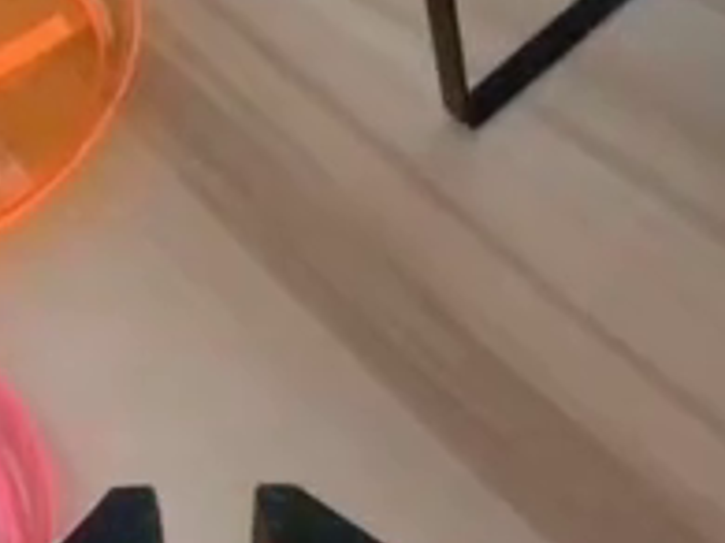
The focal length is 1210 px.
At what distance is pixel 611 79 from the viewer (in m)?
0.37

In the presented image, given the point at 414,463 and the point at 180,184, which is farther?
the point at 180,184

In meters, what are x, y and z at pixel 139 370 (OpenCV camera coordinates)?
(-0.066, 0.029, 0.352)

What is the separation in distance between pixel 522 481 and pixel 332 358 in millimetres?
62

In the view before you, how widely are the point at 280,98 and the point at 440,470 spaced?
5.36 inches

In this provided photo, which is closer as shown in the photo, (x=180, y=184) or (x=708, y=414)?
(x=708, y=414)

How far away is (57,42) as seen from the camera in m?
0.42

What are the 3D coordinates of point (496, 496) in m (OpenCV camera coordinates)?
(0.032, 0.057, 0.316)

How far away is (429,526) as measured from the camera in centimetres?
31.4

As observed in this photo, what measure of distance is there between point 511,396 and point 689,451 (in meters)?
0.04

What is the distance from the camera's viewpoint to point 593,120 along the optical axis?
0.37 m

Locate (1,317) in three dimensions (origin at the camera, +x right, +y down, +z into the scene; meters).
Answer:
(-0.114, 0.014, 0.370)

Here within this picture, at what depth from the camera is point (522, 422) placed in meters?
0.32

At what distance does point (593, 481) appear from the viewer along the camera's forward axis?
314mm

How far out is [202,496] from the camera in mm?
328

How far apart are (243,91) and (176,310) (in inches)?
3.21

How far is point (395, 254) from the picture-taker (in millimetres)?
356

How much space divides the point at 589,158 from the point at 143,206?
5.25 inches

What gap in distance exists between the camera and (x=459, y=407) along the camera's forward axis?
1.081 ft

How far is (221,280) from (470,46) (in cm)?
10.6
